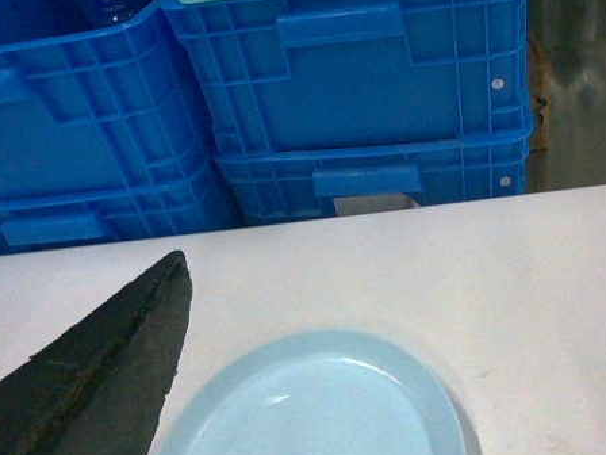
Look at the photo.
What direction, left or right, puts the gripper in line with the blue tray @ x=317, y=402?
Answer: left
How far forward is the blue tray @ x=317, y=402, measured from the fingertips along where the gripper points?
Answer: around 14.8 cm
